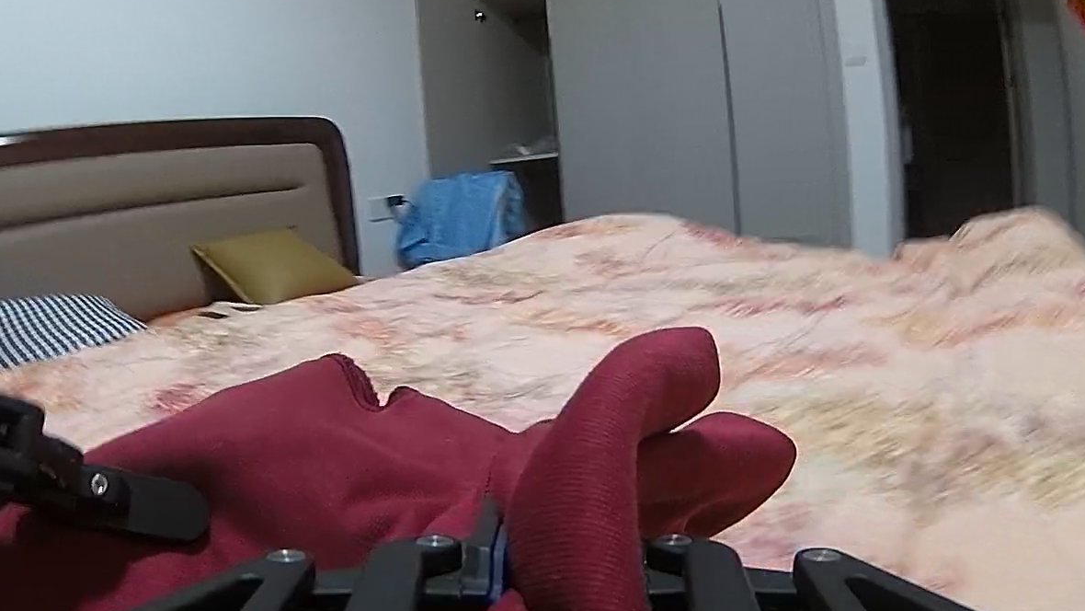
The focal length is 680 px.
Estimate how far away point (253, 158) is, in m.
1.983
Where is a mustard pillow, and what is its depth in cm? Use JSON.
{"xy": [265, 266], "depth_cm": 182.7}
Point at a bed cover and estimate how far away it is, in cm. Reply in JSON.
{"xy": [1010, 432], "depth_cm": 40.3}
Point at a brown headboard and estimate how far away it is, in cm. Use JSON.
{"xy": [96, 190], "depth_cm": 149.9}
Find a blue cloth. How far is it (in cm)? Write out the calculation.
Location: (469, 212)
Edges: (399, 229), (521, 201)
Size in pixels = √((521 - 399)² + (229 - 201)²) = 125 px
Real size ≈ 54.6 cm
Distance = focal length × real size / size in pixels = 680 × 54.6 / 125 = 297.0 cm
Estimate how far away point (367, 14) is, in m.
2.620
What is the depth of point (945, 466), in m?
0.385
